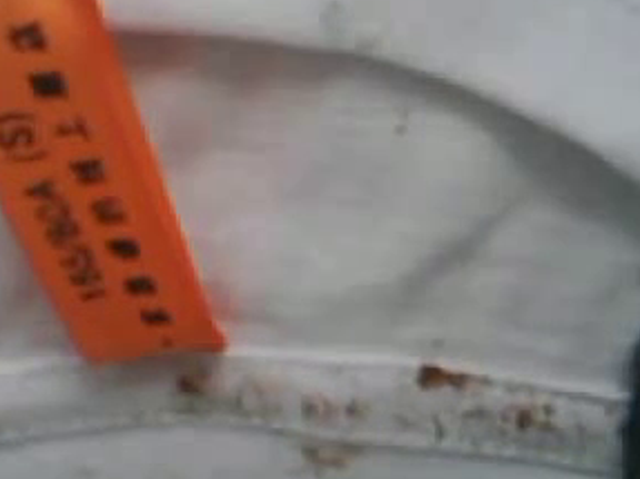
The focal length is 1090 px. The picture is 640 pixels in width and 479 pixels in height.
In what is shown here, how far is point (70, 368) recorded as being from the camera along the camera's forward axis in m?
0.120

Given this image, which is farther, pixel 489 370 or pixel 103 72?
pixel 489 370

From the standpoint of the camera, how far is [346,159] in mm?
113

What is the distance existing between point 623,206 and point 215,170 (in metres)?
0.042

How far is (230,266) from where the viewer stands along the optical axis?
117mm

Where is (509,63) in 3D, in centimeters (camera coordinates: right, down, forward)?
(1.9, -1.7, 11.0)

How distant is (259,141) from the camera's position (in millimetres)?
112

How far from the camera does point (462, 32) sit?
10.8 centimetres

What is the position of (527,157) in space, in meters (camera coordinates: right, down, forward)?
(0.021, -0.009, 0.114)

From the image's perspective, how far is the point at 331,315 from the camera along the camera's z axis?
0.397ft

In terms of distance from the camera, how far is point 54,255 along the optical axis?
10.2 cm

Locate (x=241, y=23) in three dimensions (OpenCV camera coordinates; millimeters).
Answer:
(-8, -21, 106)

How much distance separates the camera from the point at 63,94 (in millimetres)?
91

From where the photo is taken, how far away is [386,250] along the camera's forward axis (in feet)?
0.387

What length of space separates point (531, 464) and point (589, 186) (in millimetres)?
35

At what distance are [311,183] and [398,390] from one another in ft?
0.090

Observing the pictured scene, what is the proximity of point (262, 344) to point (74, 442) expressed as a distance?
25 millimetres

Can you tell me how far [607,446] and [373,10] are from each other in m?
0.058

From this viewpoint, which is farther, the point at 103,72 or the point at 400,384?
the point at 400,384
